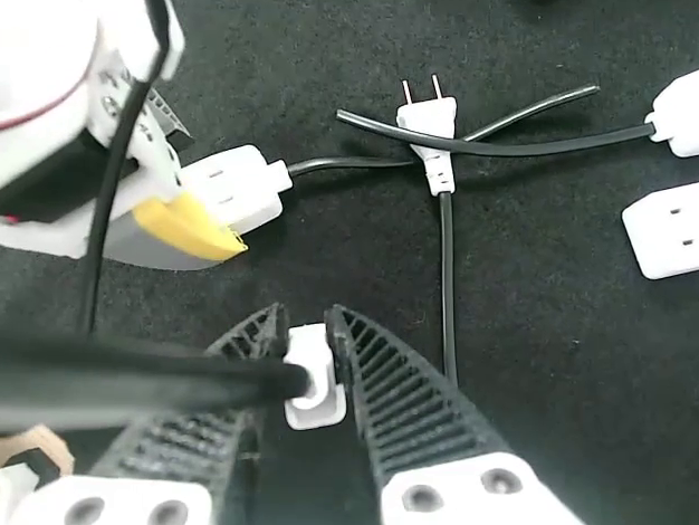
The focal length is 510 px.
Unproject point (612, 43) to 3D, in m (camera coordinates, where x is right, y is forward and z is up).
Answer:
(0.113, 0.219, 0.094)

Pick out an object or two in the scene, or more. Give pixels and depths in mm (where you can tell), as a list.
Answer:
- loose two-prong plug [427, 113]: 207 mm
- small white plug [312, 383]

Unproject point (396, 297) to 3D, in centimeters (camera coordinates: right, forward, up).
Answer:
(1.9, 20.4, -1.4)

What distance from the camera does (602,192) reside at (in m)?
0.21

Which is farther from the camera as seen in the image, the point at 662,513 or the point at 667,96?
the point at 667,96

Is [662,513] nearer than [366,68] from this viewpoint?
Yes

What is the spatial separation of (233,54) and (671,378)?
225 mm

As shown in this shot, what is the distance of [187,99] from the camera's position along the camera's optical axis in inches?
9.04

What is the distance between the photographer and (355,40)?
0.23 meters

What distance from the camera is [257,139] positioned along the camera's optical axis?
223mm

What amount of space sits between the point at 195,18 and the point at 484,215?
16.2 centimetres

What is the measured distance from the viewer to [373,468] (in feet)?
0.27

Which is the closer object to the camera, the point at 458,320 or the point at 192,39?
the point at 458,320

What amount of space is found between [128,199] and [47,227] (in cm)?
2.1

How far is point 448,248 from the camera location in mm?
205

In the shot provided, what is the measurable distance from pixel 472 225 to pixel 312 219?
66 mm

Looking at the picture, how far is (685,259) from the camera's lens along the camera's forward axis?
183 millimetres

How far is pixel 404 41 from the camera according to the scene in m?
0.23
